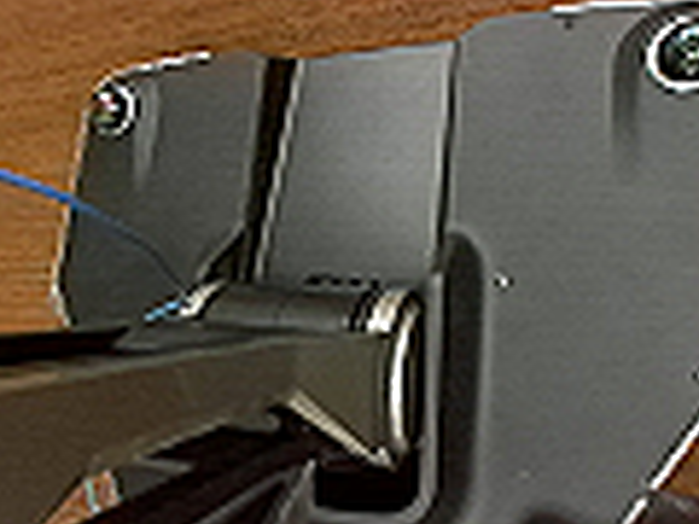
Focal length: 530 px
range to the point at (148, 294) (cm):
54
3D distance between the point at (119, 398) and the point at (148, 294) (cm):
39
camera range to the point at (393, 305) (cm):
34
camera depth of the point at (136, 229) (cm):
55
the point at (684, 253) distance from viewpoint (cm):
35
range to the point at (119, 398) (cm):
17
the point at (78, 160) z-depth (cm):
61
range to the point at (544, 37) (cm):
41
